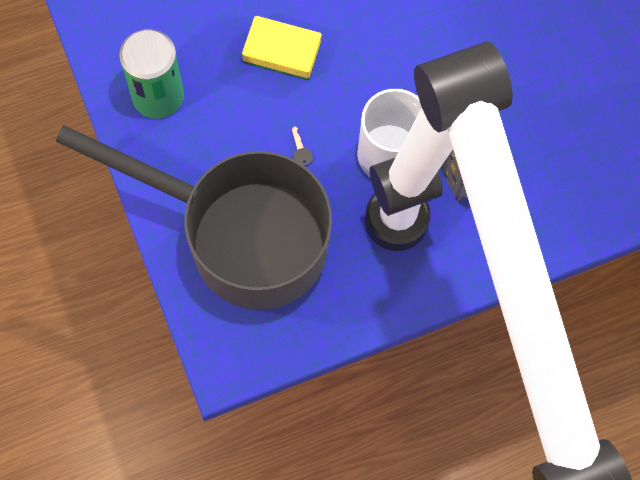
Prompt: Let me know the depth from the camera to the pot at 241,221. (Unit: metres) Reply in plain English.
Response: Around 1.5 meters.

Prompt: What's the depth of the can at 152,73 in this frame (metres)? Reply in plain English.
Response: Close to 1.4 meters.

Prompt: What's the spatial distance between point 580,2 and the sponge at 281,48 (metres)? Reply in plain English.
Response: The distance is about 0.4 meters.

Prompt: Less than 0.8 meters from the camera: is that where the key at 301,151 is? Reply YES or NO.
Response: NO

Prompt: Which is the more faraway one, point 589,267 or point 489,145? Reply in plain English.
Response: Probably point 589,267.

